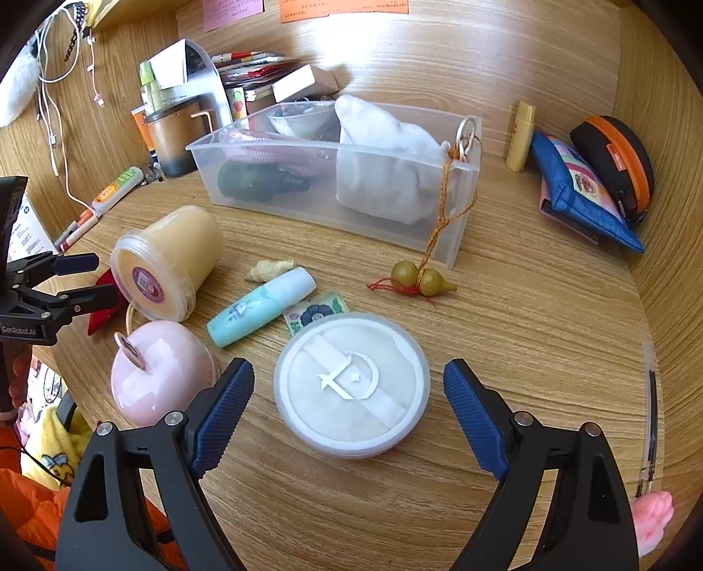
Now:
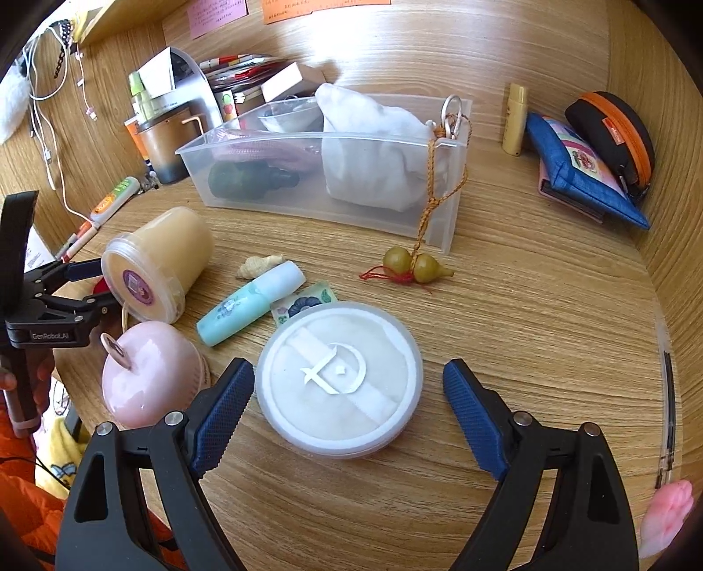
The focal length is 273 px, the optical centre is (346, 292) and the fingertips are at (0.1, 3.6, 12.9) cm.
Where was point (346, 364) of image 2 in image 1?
[360, 372]
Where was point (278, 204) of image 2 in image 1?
[287, 208]
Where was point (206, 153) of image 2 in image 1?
[218, 151]
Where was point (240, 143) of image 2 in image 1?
[255, 146]
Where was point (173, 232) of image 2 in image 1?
[186, 231]
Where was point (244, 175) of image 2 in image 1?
[255, 177]
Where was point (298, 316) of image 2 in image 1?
[314, 324]
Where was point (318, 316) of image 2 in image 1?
[333, 325]
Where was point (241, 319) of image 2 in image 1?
[253, 322]
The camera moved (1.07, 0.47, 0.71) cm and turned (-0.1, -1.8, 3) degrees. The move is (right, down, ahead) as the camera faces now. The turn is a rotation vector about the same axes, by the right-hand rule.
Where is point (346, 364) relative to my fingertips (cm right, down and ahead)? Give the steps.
Same point in image 1: (360, 372)
Lens distortion: small
Corrected for the turn = (360, 372) rotated by (0.1, 1.8, -3) degrees = (373, 371)
Shift in x = 373 - 346 = 27 px
Pixels from centre = 373 - 346 = 27 px
Depth = (focal length * move right - pixels from centre * move ahead) / shift = (273 * 1.07 - 27 * 0.71) / 27 = (292.11 - 19.17) / 27 = 272.94 / 27 = 10.1 cm
Right of the camera = (x - centre x) * depth / focal length = (346 - 346) * 10.1 / 273 = 0.0 cm
Down from the camera = (y - centre y) * depth / focal length = (364 - 292) * 10.1 / 273 = 2.7 cm
Offset = (right, down, depth) - fingertips = (0.0, 2.7, 10.1) - (0.1, 3.6, 12.9) = (-0.1, -0.9, -2.8) cm
If I closed now, would that point be between the fingertips? maybe
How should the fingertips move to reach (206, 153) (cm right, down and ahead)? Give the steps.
Same point in image 1: (218, 151)
Lens distortion: too large to triangulate
Depth by eye ≈ 19.1 cm
Right of the camera ≈ -12.2 cm
Down from the camera ≈ -12.1 cm
Offset = (right, down, depth) - fingertips = (-12.2, -12.1, 19.1) - (0.1, 3.6, 12.9) = (-12.3, -15.7, 6.2) cm
If I closed now, would that point be between the fingertips? no
